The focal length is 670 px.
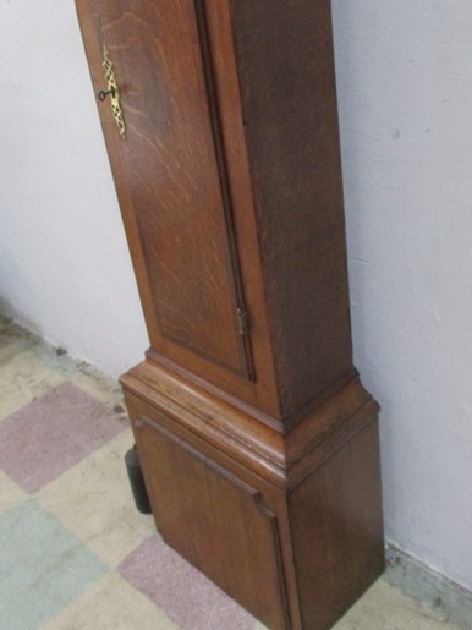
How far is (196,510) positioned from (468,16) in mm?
962

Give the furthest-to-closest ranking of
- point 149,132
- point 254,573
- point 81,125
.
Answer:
point 81,125 > point 254,573 > point 149,132

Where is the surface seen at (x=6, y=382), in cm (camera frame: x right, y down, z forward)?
(-71, 21, 212)

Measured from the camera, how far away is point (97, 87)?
3.37ft

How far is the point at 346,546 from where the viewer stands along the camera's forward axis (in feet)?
4.04

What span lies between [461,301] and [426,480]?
1.30 ft

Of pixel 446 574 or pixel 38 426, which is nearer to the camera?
pixel 446 574

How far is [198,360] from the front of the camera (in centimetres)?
116

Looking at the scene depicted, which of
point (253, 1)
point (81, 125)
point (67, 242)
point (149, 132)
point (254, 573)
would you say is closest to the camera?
point (253, 1)

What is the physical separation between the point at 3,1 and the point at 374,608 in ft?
5.09

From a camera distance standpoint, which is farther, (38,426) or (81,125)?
(38,426)

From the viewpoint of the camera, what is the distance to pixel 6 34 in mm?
1599

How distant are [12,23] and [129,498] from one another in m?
1.16

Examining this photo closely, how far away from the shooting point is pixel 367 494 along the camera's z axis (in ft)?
4.07

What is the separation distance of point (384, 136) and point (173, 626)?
0.99 metres

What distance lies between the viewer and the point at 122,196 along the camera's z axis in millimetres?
1115

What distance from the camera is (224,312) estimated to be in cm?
102

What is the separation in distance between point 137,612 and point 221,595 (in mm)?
169

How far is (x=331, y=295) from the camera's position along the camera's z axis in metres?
1.05

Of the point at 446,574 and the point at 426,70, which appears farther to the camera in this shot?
the point at 446,574

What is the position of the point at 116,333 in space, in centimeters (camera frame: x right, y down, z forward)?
(-34, 5, 192)

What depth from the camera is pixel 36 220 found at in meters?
1.97

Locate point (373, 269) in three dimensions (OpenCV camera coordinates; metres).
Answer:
(0.23, -0.07, 1.09)
